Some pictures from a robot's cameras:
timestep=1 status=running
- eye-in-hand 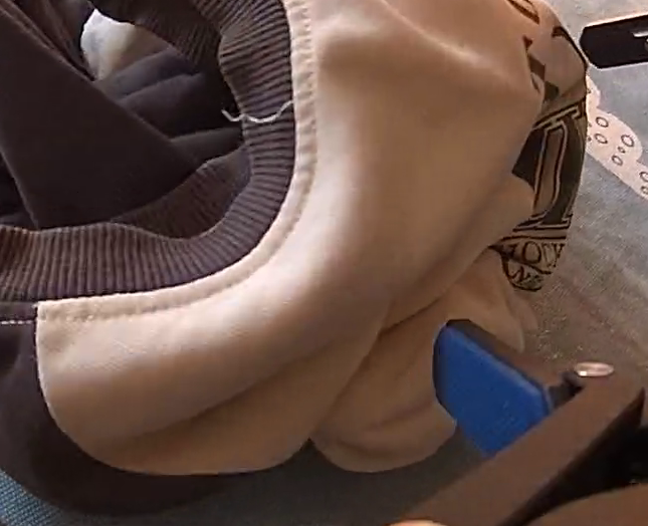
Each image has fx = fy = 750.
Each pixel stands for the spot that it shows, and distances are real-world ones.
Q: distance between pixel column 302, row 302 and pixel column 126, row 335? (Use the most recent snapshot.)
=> 32 mm
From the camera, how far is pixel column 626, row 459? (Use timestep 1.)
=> 95 mm
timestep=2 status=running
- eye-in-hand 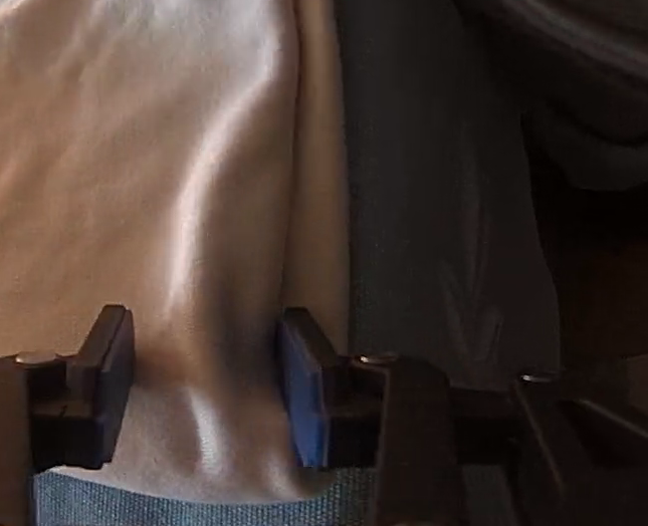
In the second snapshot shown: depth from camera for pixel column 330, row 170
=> 172 mm
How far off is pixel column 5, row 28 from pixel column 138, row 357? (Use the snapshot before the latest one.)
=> 88 mm
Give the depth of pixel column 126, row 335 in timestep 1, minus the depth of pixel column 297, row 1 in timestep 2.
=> -56 mm
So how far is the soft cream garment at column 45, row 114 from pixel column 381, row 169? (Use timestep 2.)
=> 93 mm
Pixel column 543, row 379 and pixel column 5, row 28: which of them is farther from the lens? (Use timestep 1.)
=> Pixel column 5, row 28
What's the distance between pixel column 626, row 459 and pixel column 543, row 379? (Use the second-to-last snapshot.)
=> 22 mm
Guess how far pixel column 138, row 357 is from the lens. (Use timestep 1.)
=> 130 mm
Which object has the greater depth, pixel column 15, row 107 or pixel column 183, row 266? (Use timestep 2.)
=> Pixel column 15, row 107
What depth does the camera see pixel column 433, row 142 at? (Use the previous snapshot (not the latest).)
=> 156 mm
